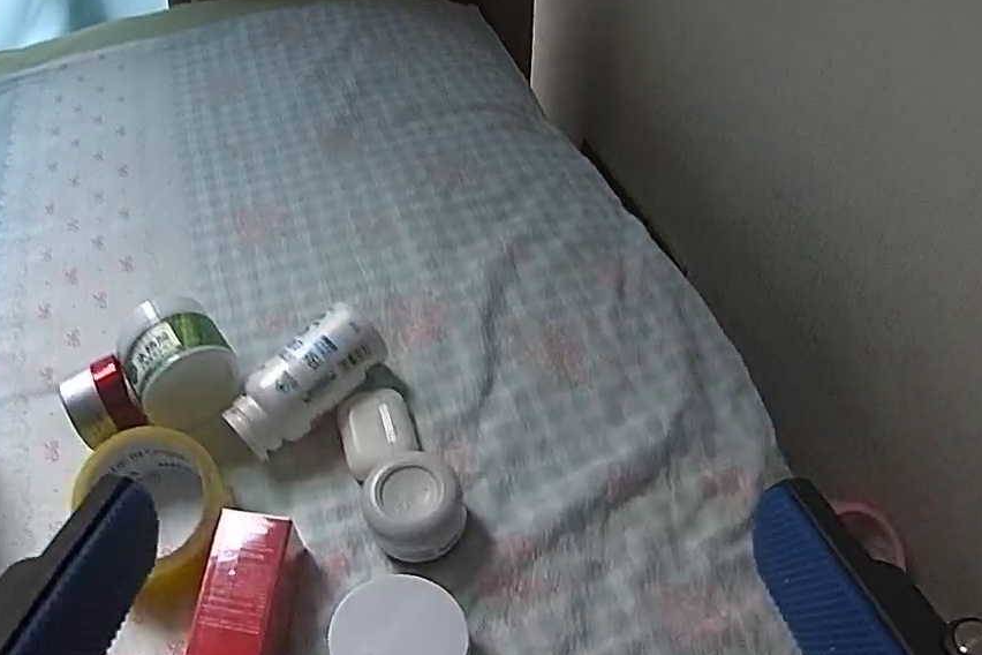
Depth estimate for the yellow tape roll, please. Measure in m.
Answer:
0.405 metres
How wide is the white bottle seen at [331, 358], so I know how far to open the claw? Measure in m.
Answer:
0.046 metres
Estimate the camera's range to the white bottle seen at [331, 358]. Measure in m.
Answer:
0.418 metres
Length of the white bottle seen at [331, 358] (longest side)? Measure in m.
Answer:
0.105 metres
